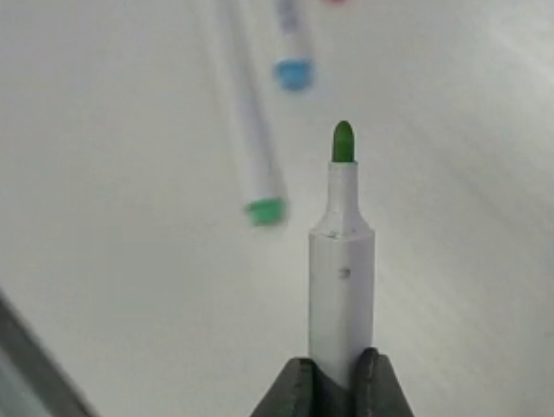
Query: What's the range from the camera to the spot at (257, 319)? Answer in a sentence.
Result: The estimated depth of the spot at (257, 319) from the camera is 26.9 cm.
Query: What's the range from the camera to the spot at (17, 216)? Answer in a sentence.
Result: The estimated depth of the spot at (17, 216) from the camera is 33.2 cm.
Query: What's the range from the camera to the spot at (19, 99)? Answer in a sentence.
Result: The estimated depth of the spot at (19, 99) from the camera is 33.6 cm.
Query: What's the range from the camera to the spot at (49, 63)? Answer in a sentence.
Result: The estimated depth of the spot at (49, 63) from the camera is 32.8 cm.
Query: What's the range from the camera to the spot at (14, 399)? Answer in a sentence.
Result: The estimated depth of the spot at (14, 399) from the camera is 32.6 cm.
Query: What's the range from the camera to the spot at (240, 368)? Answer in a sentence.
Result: The estimated depth of the spot at (240, 368) from the camera is 27.1 cm.
